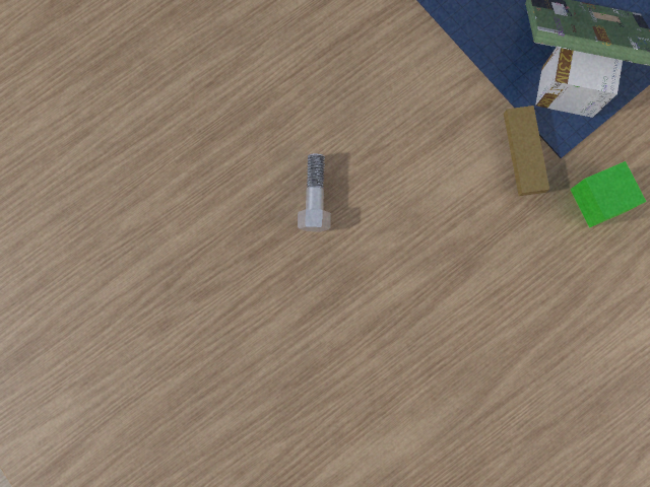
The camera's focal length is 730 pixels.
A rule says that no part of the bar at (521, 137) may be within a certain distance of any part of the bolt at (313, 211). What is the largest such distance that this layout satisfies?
16.6 cm

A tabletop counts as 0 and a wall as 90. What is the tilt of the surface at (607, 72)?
0 deg

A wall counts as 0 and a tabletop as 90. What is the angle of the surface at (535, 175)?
90 deg

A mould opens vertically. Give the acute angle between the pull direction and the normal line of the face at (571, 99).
90 deg

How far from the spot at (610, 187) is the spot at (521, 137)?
8.7 cm

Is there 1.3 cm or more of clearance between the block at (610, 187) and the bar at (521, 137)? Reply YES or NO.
YES

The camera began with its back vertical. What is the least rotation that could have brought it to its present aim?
80 deg

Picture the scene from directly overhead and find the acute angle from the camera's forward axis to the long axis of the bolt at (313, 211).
3 deg

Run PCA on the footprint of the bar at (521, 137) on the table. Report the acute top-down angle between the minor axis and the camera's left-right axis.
7 deg

